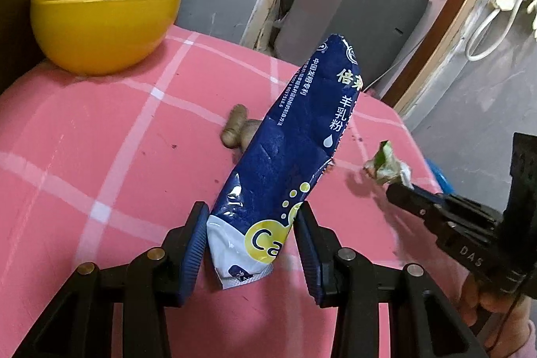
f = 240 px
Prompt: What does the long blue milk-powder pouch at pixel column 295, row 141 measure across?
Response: 41 mm.

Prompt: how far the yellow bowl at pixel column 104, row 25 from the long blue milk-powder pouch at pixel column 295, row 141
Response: 139 mm.

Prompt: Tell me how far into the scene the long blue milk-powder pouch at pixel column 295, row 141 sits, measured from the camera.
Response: 123 mm.

